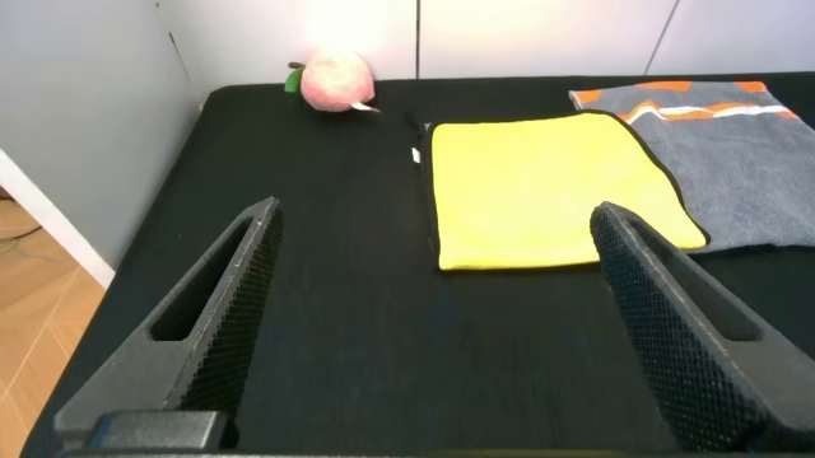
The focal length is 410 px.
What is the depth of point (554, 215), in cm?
47.8
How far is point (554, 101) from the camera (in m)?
0.667
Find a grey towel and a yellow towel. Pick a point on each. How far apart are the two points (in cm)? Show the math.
Grey towel: at (731, 141), depth ≈ 56.9 cm
Yellow towel: at (525, 172), depth ≈ 53.4 cm
Offset in the image plane ≈ 30.5 cm
Depth offset = 56.9 − 53.4 = 3.5 cm
Straight-line distance = √(offset in the image plane² + depth offset²) = √(30.5² + 3.5²) = 30.7 cm
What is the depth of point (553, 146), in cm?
56.9
